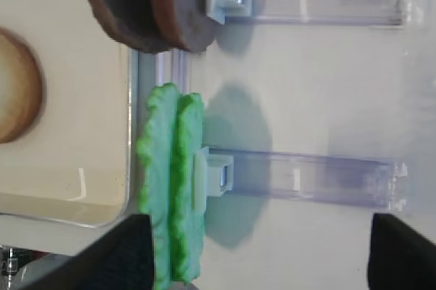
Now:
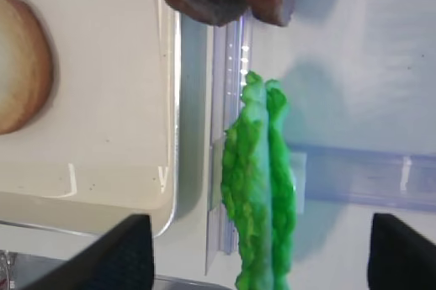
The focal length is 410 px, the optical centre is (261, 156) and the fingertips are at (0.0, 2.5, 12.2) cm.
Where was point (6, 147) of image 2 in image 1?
[2, 155]
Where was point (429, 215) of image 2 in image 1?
[334, 206]
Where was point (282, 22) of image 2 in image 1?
[189, 48]
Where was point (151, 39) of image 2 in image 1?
[114, 70]
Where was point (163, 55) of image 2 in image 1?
[124, 82]
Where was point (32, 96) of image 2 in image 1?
[23, 112]
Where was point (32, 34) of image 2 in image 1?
[27, 66]
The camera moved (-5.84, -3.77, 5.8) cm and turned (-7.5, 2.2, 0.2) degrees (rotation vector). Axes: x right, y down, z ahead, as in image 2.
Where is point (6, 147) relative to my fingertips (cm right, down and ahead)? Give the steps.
Match in image 1: (2, 155)
Lens distortion: small
With the camera's turn undone = (2, 155) rotated by (7.5, -2.2, -0.2) degrees = (-23, 101)
Disparity in y = 101 - 147 = -46 px
Pixels from centre = 101 - 156 = -55 px
Depth = (focal length * move down - pixels from centre * move ahead) / disparity = (410 * (-3.77) - (-55) * 5.8) / (-46) = (-1545.7 - (-319)) / (-46) = -1226.7 / (-46) = 26.7 cm
Right of the camera ≈ -16.4 cm
Down from the camera ≈ -0.6 cm
Offset = (right, down, depth) - fingertips = (-16.4, -0.6, 26.7) - (0.0, 2.5, 12.2) = (-16.4, -3.1, 14.5) cm
Would the fingertips close on that exact spot? no
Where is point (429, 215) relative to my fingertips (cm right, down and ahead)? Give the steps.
Match in image 1: (334, 206)
Lens distortion: small
With the camera's turn undone = (334, 206) rotated by (7.5, -2.2, -0.2) degrees = (317, 152)
Disparity in x = 317 - 429 = -112 px
Pixels from centre = 317 - 261 = 56 px
Depth = (focal length * move right - pixels from centre * move ahead) / disparity = (410 * (-5.84) - 56 * 5.8) / (-112) = (-2394.4 - 324.8) / (-112) = -2719.2 / (-112) = 24.3 cm
Right of the camera = (x - centre x) * depth / focal length = (429 - 261) * 24.3 / 410 = 10.0 cm
Down from the camera = (y - centre y) * depth / focal length = (215 - 156) * 24.3 / 410 = 3.5 cm
Offset = (right, down, depth) - fingertips = (10.0, 3.5, 24.3) - (0.0, 2.5, 12.2) = (10.0, 1.0, 12.1) cm
Would the fingertips close on that exact spot? no
